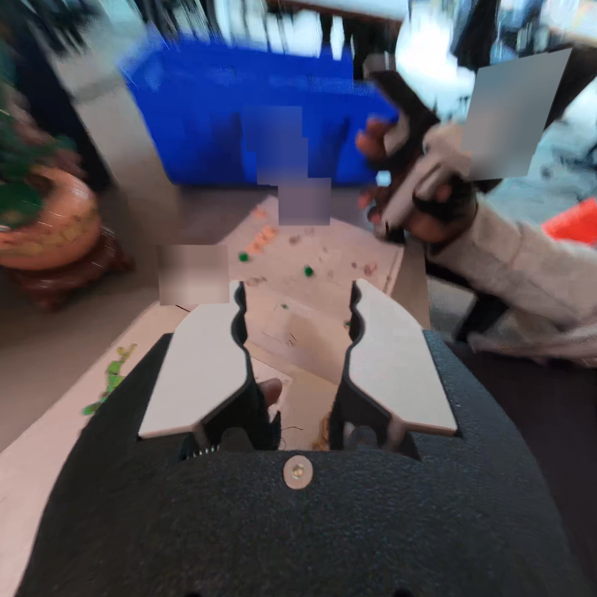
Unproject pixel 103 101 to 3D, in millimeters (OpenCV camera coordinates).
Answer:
(-347, -351, 445)

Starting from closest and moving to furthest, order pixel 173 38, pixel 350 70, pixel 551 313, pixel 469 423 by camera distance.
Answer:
1. pixel 469 423
2. pixel 551 313
3. pixel 173 38
4. pixel 350 70

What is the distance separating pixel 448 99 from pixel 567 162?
4.566ft

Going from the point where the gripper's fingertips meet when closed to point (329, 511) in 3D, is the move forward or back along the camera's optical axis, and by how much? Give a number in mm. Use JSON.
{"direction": "back", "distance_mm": 100}

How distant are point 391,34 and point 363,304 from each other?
1881mm

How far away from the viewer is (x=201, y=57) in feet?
1.14

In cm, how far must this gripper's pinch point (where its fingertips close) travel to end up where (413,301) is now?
14.8

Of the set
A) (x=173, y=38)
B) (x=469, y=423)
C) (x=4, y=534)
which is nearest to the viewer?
(x=469, y=423)

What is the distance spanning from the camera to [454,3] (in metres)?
3.66

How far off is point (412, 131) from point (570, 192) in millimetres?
2811

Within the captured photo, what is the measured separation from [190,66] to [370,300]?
1.469ft

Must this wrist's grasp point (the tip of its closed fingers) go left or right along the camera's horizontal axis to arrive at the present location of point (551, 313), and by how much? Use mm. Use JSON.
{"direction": "right", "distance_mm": 292}

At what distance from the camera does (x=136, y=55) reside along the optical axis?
24.3 centimetres

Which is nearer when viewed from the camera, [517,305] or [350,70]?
[517,305]

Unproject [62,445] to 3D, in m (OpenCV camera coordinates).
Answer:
(-0.138, 0.086, 0.147)

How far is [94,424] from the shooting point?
6.3 cm

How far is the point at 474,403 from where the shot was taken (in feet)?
0.22

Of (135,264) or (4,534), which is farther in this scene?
(135,264)

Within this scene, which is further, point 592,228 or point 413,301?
point 592,228

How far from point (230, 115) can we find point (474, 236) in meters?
0.28

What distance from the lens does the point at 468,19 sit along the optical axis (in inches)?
85.41

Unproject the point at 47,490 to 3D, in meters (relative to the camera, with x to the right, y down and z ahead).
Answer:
(-0.134, 0.103, 0.134)

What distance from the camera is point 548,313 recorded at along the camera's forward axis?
29.2 centimetres

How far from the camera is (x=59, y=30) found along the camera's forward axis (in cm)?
167.6

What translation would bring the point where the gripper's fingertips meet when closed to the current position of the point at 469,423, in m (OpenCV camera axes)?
(0.042, 0.039, -0.083)

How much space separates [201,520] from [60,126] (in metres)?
0.33

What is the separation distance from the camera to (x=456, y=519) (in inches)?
1.70
